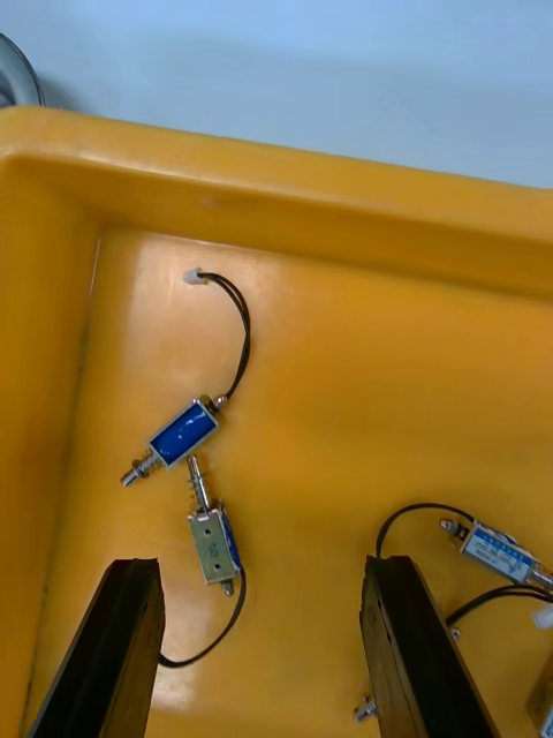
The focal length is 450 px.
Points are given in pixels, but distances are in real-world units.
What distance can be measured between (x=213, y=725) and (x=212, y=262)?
0.213 m

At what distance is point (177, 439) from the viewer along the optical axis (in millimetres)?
189

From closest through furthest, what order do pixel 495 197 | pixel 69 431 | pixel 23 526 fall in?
pixel 495 197, pixel 23 526, pixel 69 431

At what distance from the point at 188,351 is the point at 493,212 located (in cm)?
12.9

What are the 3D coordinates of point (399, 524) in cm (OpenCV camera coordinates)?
(5.9, 7.3, 19.9)

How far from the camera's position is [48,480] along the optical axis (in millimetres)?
197

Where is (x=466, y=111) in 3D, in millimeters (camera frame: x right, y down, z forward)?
(87, -107, 195)

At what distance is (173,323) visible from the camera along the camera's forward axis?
0.661 feet

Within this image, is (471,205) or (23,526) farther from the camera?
(23,526)

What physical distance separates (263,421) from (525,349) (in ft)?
0.386

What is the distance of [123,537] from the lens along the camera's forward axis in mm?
207

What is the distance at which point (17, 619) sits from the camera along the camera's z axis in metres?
0.195

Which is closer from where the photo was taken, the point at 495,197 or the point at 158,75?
the point at 495,197

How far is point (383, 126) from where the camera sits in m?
0.197

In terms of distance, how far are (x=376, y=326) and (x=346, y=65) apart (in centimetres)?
11.6

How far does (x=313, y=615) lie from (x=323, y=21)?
264mm

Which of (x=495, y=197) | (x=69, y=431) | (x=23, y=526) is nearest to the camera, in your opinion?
(x=495, y=197)

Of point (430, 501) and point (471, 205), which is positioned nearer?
point (471, 205)

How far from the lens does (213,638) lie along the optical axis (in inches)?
8.12

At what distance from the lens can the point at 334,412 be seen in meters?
0.199

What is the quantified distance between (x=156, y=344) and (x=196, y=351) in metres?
0.018

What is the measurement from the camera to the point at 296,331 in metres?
0.198

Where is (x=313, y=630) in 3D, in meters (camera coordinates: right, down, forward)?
(0.022, 0.123, 0.203)
